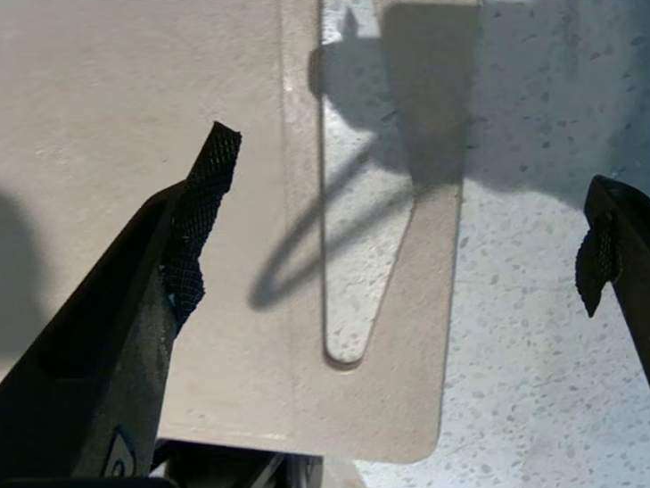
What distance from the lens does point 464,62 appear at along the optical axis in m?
0.180

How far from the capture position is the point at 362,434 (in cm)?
25.4

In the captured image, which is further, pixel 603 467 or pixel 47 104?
pixel 603 467

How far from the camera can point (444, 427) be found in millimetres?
249

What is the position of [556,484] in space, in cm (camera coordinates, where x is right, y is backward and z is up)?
(10.2, -25.6, -10.6)

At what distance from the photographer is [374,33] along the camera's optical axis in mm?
180

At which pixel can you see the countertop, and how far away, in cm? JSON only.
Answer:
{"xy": [546, 394], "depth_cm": 23.4}

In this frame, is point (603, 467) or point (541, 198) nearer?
point (541, 198)

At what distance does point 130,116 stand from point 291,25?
6.7cm

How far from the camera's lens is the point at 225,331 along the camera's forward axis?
0.241 m

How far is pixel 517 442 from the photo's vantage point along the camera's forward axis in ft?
0.813

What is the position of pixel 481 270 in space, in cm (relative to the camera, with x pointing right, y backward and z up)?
(5.7, -21.3, -1.0)

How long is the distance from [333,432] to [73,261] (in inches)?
5.15

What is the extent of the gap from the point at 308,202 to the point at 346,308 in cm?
4.6

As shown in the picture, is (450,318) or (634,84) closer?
(634,84)

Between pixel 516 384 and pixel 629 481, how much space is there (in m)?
0.072

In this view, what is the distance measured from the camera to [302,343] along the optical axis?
0.780 feet

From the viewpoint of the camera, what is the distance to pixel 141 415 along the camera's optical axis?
0.087 meters
